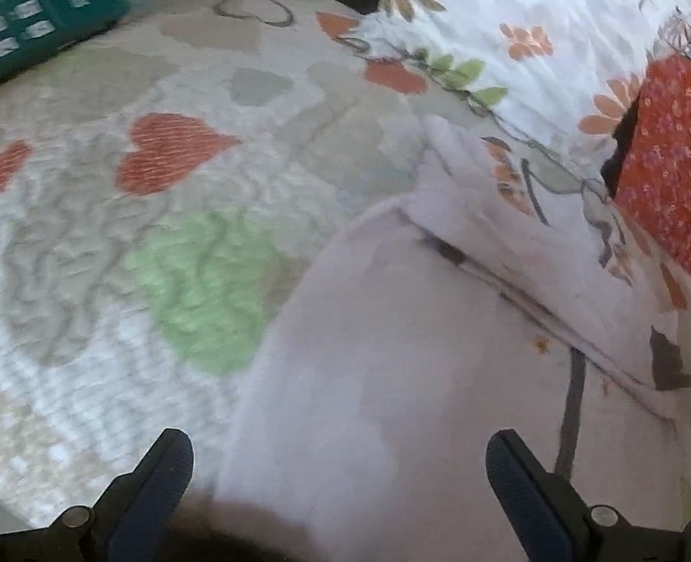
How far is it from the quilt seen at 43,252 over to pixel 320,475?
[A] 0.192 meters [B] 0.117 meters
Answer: A
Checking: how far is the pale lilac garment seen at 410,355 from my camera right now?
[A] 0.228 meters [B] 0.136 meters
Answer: A
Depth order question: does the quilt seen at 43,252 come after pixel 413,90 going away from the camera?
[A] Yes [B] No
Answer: B
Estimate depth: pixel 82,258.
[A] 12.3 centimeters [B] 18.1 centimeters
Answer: B
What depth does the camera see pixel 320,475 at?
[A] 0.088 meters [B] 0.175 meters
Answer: B
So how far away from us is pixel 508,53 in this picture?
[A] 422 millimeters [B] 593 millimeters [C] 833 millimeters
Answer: A
